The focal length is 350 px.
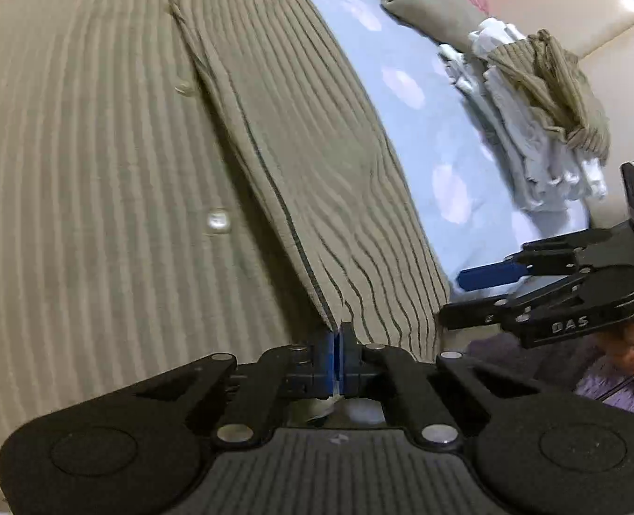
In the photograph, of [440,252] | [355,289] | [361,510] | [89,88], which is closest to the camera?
[361,510]

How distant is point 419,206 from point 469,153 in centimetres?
13.2

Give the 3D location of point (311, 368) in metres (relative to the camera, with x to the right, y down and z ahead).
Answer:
(-0.002, 0.032, 0.099)

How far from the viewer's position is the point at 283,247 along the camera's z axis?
0.176m

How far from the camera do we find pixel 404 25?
34.7cm

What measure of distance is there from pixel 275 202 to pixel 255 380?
109mm

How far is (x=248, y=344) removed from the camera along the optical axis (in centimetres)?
15.6

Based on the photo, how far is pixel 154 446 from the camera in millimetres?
53

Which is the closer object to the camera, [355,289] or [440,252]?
[355,289]

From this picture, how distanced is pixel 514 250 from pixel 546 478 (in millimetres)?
341

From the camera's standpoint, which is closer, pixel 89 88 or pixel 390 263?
pixel 89 88

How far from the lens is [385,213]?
228 mm

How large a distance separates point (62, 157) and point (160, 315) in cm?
8.7

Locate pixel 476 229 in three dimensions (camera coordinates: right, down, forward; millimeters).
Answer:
(145, -25, 294)

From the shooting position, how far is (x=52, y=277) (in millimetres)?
113

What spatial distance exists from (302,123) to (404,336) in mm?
148

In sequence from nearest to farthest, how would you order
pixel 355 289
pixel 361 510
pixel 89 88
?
pixel 361 510 → pixel 89 88 → pixel 355 289

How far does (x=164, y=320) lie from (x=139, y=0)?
0.201m

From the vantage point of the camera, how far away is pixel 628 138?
611mm

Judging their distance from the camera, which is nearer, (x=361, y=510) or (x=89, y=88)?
(x=361, y=510)

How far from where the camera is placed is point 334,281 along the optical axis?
0.622ft

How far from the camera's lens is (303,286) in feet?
0.580

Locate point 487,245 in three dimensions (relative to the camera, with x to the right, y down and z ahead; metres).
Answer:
(0.159, -0.010, 0.298)
